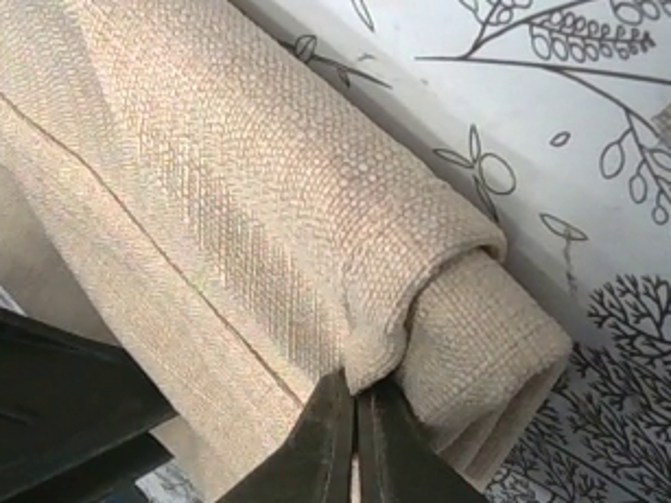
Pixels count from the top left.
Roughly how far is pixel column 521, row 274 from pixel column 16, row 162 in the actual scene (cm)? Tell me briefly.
A string stretched from pixel column 521, row 274 to pixel column 16, row 162 would measure 12.0 cm.
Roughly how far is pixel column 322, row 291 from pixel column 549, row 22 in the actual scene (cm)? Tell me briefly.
A string stretched from pixel column 322, row 291 to pixel column 549, row 22 would measure 5.0 cm.
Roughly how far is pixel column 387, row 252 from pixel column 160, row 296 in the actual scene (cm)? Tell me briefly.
A string stretched from pixel column 387, row 252 to pixel column 160, row 296 would measure 6.9 cm.
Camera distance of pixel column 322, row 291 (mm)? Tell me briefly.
Along the camera's viewing axis, pixel column 322, row 291 is 122 mm out.
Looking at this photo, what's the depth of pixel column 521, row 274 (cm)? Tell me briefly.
The distance between the lens and pixel column 521, row 274 is 11.3 cm.
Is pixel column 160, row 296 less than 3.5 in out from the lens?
no
